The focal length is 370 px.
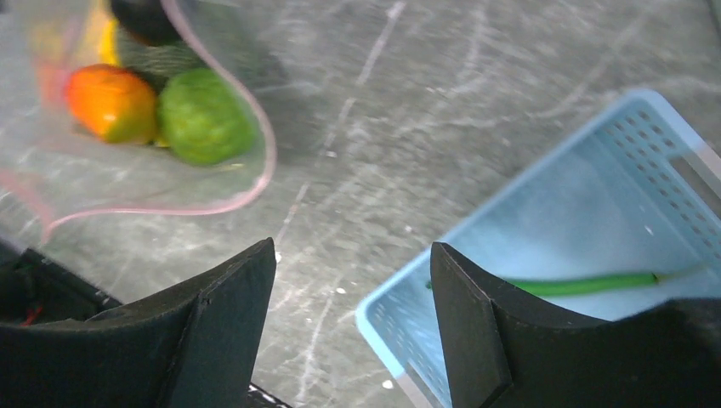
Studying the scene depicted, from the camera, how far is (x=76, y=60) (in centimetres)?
42.1

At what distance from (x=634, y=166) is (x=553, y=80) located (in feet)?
0.368

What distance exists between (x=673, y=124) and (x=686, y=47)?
5.71 inches

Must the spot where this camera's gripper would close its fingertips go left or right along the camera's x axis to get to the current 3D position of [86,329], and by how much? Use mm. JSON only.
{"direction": "left", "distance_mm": 37}

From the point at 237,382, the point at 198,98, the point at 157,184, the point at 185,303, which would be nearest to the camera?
the point at 185,303

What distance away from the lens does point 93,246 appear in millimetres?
414

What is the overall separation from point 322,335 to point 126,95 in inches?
10.92

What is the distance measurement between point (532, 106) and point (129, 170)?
0.440 m

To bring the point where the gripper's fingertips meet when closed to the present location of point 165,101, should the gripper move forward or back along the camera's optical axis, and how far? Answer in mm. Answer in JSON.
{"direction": "forward", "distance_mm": 118}

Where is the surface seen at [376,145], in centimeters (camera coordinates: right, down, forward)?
(0.9, -5.9, 38.4)

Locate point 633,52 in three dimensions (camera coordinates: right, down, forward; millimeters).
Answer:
(264, -148, 361)

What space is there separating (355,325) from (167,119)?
258 mm

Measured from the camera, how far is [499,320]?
73 mm

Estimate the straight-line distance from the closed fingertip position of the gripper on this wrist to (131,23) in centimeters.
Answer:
18.5

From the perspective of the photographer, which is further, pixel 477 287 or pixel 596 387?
pixel 477 287

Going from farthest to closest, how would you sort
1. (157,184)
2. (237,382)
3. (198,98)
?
(157,184) → (198,98) → (237,382)

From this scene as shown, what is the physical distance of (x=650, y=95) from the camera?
278 millimetres

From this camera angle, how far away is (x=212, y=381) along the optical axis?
89 mm

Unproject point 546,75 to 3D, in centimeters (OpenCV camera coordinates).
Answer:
(18.0, -12.8, 36.9)

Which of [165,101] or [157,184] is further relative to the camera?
[157,184]

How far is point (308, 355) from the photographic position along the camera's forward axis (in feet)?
1.264

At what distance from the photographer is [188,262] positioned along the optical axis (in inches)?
15.80

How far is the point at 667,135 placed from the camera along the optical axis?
0.937ft

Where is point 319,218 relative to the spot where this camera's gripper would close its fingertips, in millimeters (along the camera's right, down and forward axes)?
(-45, -2, 239)

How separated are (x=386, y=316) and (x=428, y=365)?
65 millimetres

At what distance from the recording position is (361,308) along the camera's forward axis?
29.6 centimetres

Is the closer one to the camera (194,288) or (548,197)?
(194,288)
